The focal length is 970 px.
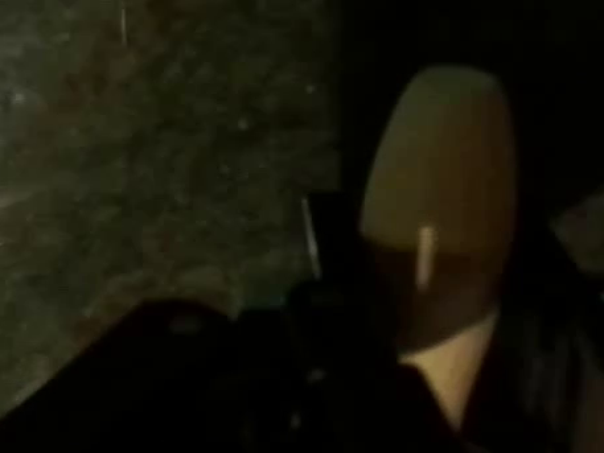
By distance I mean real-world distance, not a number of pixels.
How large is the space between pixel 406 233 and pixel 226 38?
4.9 centimetres

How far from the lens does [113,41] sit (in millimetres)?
166

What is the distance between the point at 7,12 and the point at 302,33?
0.168 ft

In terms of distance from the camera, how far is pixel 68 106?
0.171m

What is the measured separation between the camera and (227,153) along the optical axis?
6.98 inches

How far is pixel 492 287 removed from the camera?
5.86 inches

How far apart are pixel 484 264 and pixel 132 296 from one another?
0.076 meters

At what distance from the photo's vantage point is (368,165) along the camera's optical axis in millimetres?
180

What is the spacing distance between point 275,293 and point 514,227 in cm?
5.5

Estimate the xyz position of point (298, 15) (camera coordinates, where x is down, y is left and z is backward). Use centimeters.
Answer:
(-3.6, 0.1, -16.5)

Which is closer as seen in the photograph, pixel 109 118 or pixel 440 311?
pixel 440 311

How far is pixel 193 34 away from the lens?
16.6 cm

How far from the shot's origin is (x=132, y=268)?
0.189 metres

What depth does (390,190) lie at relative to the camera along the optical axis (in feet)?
0.481

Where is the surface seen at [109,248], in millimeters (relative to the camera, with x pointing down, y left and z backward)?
(4, 38, -187)

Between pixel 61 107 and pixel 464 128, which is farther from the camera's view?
pixel 61 107

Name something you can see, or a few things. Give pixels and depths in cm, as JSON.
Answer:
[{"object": "handle", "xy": [439, 185], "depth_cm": 14.4}]

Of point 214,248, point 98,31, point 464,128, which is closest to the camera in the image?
point 464,128
